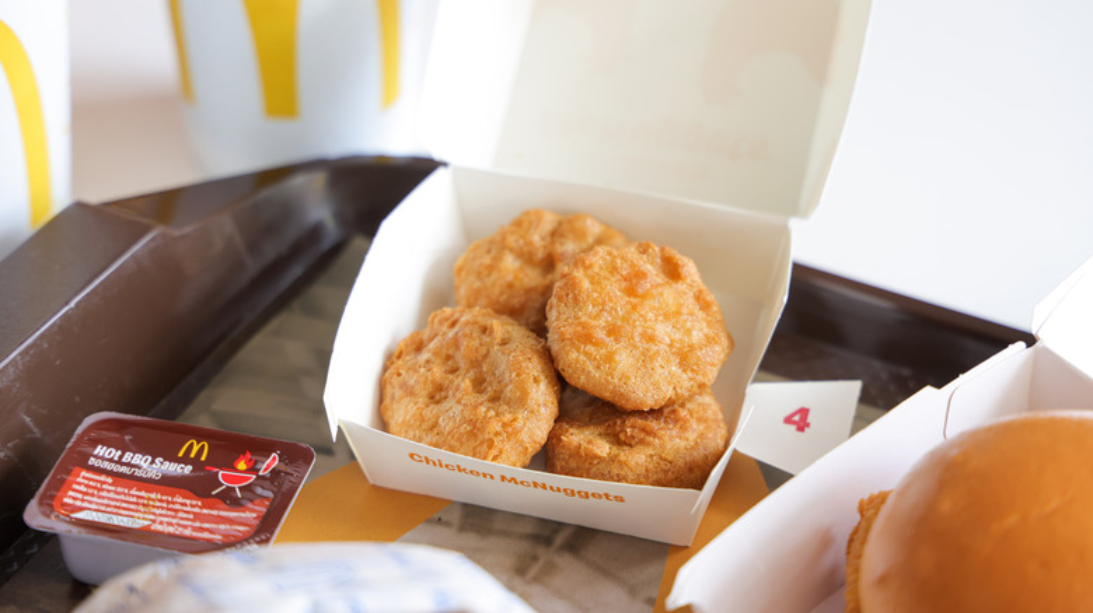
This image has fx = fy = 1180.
Which sits further from the lens, the point at x=1034, y=195 or the fried chicken nugget located at x=636, y=326? Answer: the point at x=1034, y=195
If I drew a straight line from the fried chicken nugget located at x=636, y=326 to the red sauce packet lid located at x=168, y=483, how long would it be? Round it. Don't use digits. Answer: twelve centimetres
Depth to the point at x=108, y=365, please. Round it. Don't use digits. Answer: thirty-one centimetres
What's the distance from my viewpoint to the red sauce packet lid located at x=168, y=483? Round it. Don't use digits. Answer: twenty-eight centimetres
Can you tell how far the point at x=86, y=361 is from the camera? Round it. Don't use digits. Answer: thirty centimetres
depth of the point at x=507, y=417
Round it. Don't use digits. Answer: twenty-eight centimetres
So how far is the point at x=507, y=417 from the point at x=1034, y=195? Round it. Don't use digits. Answer: seventeen centimetres
